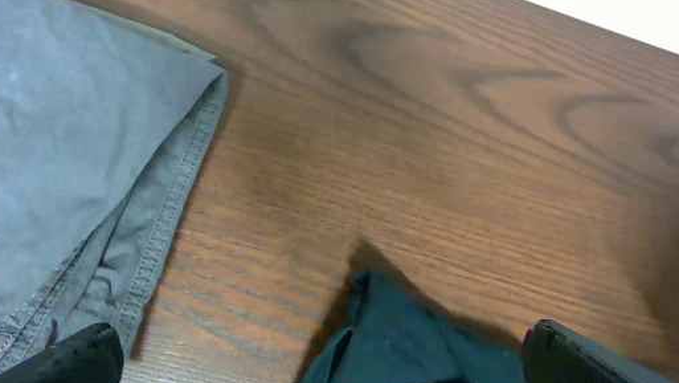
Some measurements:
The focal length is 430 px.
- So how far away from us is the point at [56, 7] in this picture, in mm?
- 239 mm
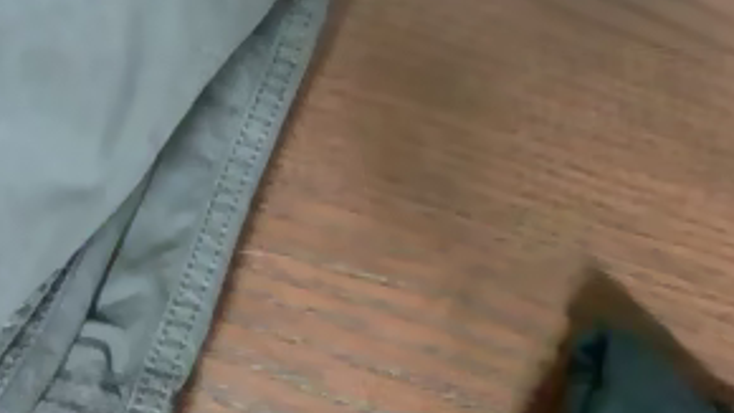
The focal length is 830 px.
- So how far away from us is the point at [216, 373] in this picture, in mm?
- 302 mm
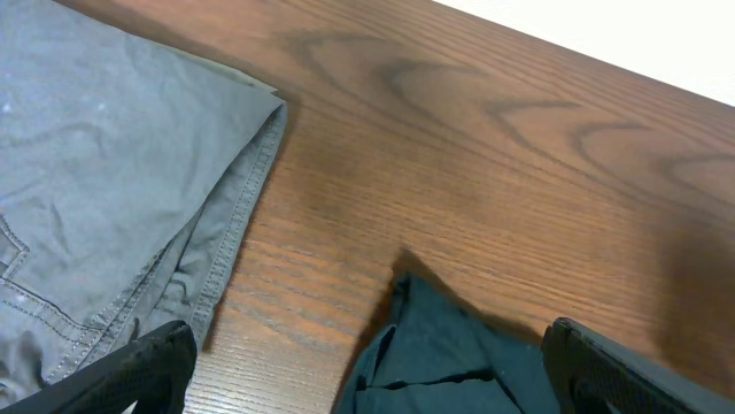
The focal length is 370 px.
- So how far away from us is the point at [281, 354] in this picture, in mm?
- 283 mm
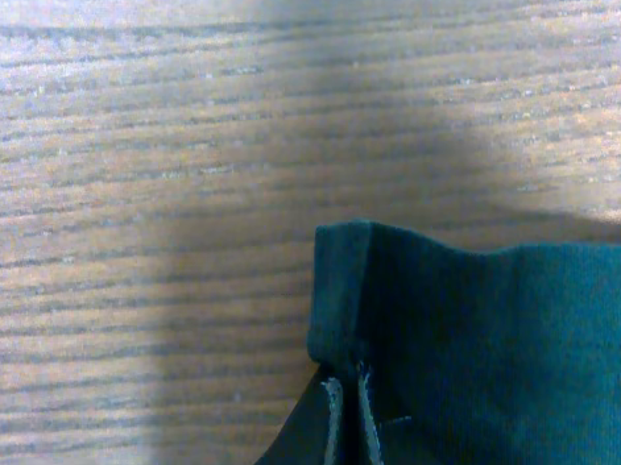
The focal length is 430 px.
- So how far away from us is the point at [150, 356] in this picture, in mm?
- 103 mm
